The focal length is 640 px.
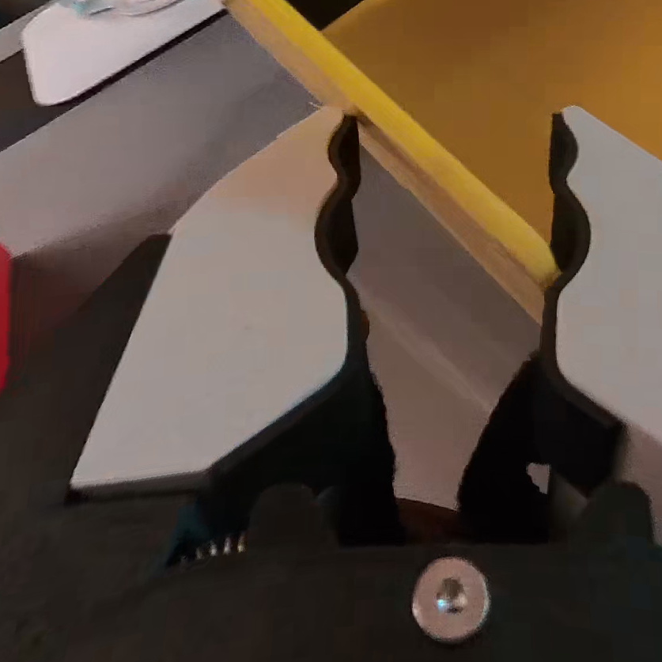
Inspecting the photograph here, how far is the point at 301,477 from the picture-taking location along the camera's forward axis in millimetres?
78

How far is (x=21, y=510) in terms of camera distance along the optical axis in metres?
0.072

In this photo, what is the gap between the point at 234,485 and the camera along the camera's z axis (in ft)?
0.236

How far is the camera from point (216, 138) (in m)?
0.344
